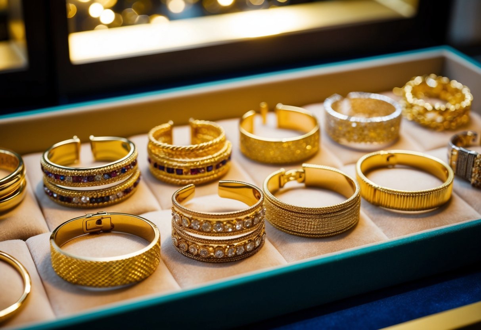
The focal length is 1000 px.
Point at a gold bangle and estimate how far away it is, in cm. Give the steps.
Pixel: (106, 264)
Edge pixels: (51, 254), (160, 248)
Span in the image = √((160 − 51)² + (254 − 248)²) = 109 px
Physical span ≈ 6.5 cm
Distance from the camera = focal length × physical span ÷ span in the image = 1000 × 6.5 ÷ 109 = 59.6 cm
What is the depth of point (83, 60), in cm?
76.7
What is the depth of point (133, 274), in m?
0.592
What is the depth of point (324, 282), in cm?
58.7
